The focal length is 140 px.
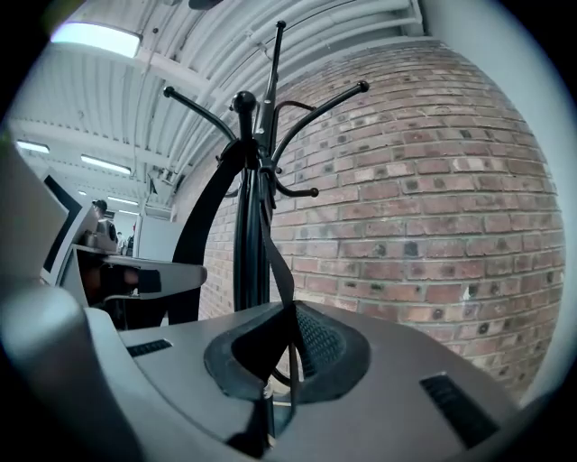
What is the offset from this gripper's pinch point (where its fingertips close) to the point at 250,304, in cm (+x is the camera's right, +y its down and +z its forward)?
(-5.0, 4.6, 6.5)

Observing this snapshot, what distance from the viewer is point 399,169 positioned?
0.321m

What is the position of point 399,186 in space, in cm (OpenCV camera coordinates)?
(31.4, -13.5, 32.0)

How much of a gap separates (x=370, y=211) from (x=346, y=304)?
0.287m

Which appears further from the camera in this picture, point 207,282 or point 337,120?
point 207,282

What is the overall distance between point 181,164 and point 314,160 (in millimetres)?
2304

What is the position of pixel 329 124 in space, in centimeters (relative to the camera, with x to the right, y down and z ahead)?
(16.6, -47.0, 48.2)

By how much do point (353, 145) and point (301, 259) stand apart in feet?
1.489

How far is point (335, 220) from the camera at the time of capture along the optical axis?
0.426 metres

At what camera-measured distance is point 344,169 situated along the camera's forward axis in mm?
426

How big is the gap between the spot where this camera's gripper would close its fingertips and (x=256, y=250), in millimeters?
90

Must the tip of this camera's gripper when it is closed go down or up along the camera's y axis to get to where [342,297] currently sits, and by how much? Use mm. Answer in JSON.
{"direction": "down", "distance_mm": 143}

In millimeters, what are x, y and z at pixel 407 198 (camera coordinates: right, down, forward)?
(324, -95, 306)

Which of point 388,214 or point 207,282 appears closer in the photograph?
point 388,214

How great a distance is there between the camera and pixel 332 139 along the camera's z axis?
46.7 cm

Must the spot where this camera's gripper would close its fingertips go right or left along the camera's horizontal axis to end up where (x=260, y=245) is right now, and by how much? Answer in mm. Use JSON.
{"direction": "left", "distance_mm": 36}

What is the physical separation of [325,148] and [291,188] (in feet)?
0.693

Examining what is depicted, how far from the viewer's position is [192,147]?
1376 mm

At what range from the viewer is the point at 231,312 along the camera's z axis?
70.9 centimetres

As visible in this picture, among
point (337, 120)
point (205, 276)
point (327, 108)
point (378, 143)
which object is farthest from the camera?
point (337, 120)

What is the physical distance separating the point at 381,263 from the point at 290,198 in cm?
40.2

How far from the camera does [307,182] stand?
1.671 ft

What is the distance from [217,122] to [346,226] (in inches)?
16.04

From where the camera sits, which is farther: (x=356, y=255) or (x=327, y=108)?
(x=356, y=255)

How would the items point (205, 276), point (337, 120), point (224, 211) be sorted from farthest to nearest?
point (224, 211) → point (337, 120) → point (205, 276)

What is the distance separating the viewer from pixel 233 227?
780 millimetres

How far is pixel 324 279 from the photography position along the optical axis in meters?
0.422
